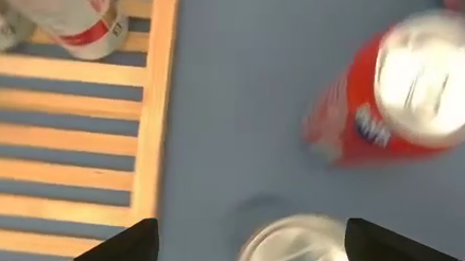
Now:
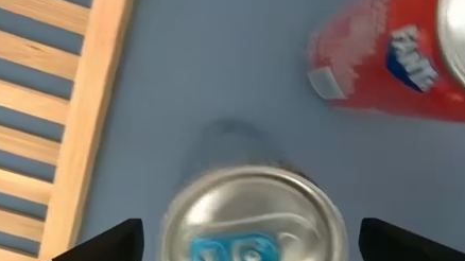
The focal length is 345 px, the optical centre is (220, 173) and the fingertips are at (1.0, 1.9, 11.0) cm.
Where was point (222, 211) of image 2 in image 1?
[274, 254]
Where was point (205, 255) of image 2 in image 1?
out of view
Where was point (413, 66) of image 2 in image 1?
[373, 129]
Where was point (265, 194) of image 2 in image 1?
[298, 236]
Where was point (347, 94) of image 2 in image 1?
[341, 156]
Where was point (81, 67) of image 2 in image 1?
[135, 180]
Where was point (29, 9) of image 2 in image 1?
[93, 146]
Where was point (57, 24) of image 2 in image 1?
[114, 153]
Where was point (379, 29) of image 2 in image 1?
[345, 110]
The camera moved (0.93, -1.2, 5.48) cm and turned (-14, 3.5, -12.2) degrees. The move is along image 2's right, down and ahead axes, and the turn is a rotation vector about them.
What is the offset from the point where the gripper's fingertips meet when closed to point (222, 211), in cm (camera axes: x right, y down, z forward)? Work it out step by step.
Match in image 1: (274, 254)
Lens distortion: small
Corrected for the turn = (274, 254) rotated by (14, -3.5, 12.2) degrees = (243, 176)
Disparity in y = 176 - 211 = -35 px
Pixels from centre = 176 - 173 = 3 px
Depth = (focal length * move down - pixels from centre * move ahead) / disparity = (345 * (-1.2) - 3 * 5.48) / (-35) = (-414 - 16.44) / (-35) = -430.44 / (-35) = 12.3 cm
Right of the camera = (x - centre x) * depth / focal length = (222 - 220) * 12.3 / 345 = 0.1 cm
Down from the camera = (y - centre y) * depth / focal length = (211 - 173) * 12.3 / 345 = 1.4 cm
From the fingertips = (right, down, depth) - fingertips = (0.1, 1.4, 12.3) - (1.0, 1.9, 11.0) = (-0.9, -0.5, 1.3) cm
Is that point where the fingertips would close? maybe
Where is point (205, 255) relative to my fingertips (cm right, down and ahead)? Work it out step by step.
Match in image 1: out of view, so can't triangulate
Estimated depth ~ 12.0 cm
Right of the camera = (x - centre x) * depth / focal length = (205 - 220) * 12.0 / 345 = -0.5 cm
Down from the camera = (y - centre y) * depth / focal length = (255 - 173) * 12.0 / 345 = 2.9 cm
From the fingertips = (right, down, depth) - fingertips = (-0.5, 2.9, 12.0) - (1.0, 1.9, 11.0) = (-1.5, 1.0, 1.0) cm
Is that point where the fingertips would close? maybe
